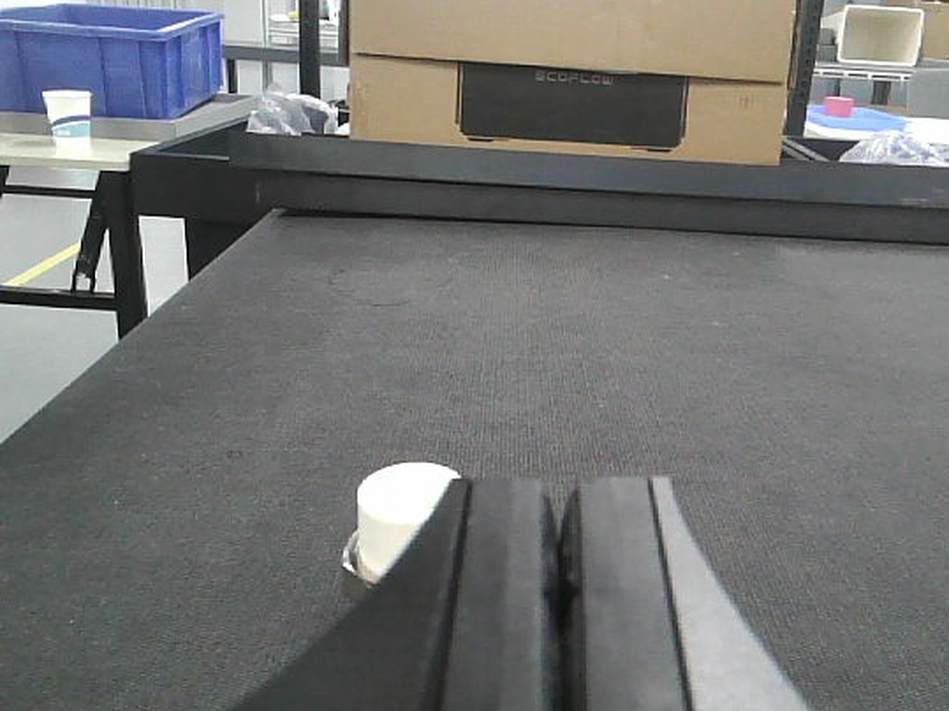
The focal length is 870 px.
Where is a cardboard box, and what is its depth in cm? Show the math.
Location: (567, 9)
Edges: (343, 29), (789, 61)
Span in the image = √((789 − 343)² + (61 − 29)²) = 447 px
Actual span ≈ 45.6 cm
Depth = focal length × actual span / span in the image = 870 × 45.6 / 447 = 88.8 cm
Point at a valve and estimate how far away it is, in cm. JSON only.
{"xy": [407, 511], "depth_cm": 30.9}
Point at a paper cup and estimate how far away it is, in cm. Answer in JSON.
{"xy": [69, 109], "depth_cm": 124.0}
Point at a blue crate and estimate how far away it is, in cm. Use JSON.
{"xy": [111, 51], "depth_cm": 127.4}
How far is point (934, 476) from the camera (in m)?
0.46
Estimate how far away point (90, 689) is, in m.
0.29
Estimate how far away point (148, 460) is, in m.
0.43
